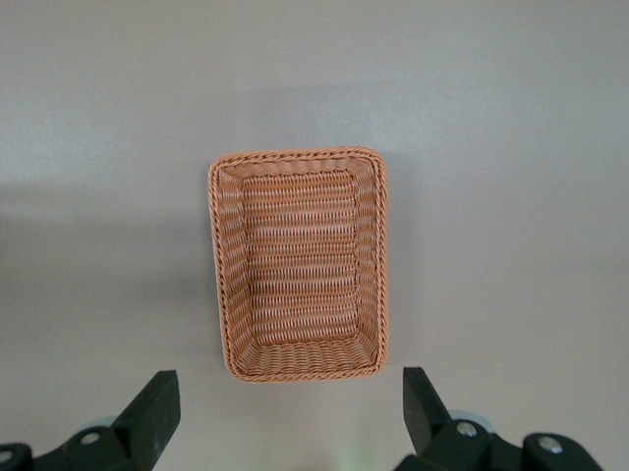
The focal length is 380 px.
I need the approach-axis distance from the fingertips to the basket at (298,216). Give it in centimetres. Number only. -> 42.9
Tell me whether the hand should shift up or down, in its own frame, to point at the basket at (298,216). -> up
